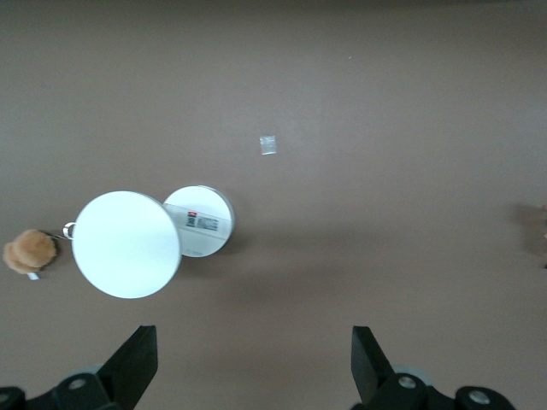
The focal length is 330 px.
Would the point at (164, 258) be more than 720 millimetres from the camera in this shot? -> No.
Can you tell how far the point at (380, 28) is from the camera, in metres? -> It's 0.528 metres away.
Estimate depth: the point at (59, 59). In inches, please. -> I'd say 21.4 inches.
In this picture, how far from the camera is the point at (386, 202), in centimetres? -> Approximately 56.1 centimetres.
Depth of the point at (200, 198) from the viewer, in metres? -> Around 0.542 metres.
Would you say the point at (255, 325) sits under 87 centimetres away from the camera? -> Yes.
